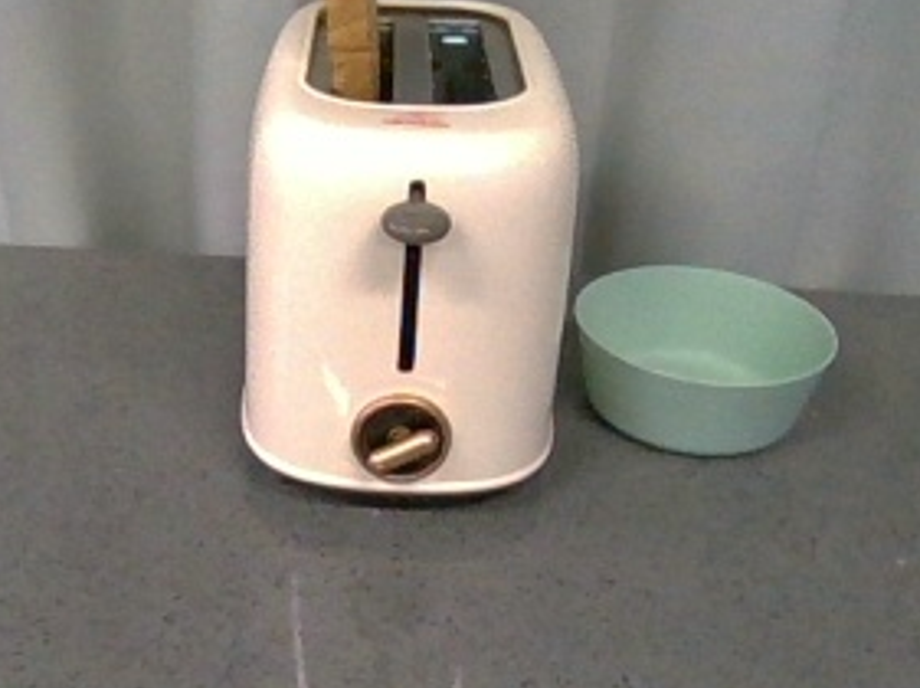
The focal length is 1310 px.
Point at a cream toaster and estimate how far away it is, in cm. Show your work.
Position in the image: (410, 217)
Edges: (247, 240), (571, 253)
Span in pixels = √((571 − 247)² + (253 − 240)²) = 324 px
Actual span ≈ 12.5 cm
Depth = focal length × actual span ÷ span in pixels = 1310 × 12.5 ÷ 324 = 50.5 cm
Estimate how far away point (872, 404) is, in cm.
64.4
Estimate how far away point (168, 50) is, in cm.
73.2
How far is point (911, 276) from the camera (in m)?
0.764
